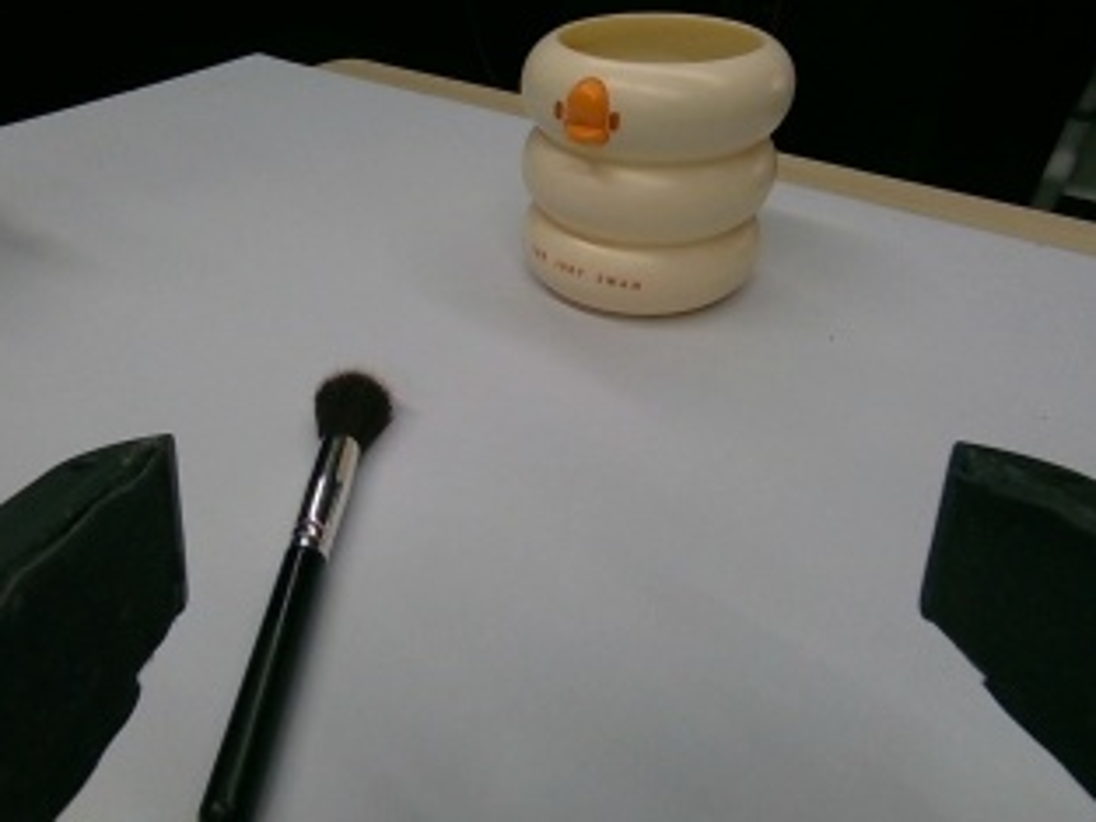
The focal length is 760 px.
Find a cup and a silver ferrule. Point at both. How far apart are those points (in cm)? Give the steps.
Cup: pixel (660, 89), depth ≈ 25.9 cm
Silver ferrule: pixel (330, 487), depth ≈ 23.1 cm
Offset in the image plane ≈ 17.1 cm
Depth offset = 25.9 − 23.1 = 2.8 cm
Distance = √(offset in the image plane² + depth offset²) = √(17.1² + 2.8²) = 17.3 cm
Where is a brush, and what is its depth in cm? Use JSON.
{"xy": [355, 411], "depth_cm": 25.5}
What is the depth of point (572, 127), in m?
0.27
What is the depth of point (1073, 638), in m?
0.07
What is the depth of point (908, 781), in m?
0.16
